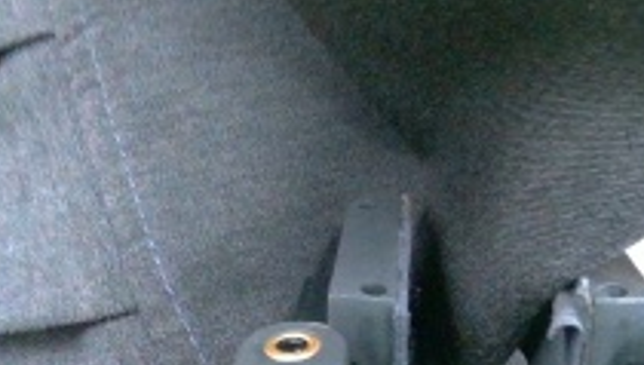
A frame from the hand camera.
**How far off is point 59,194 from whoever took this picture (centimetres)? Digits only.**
13.4

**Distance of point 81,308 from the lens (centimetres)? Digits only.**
12.2

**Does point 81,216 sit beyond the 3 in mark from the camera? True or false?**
true

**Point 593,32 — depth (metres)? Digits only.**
0.078

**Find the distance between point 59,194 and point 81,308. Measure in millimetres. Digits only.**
24

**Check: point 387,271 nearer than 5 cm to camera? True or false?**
false

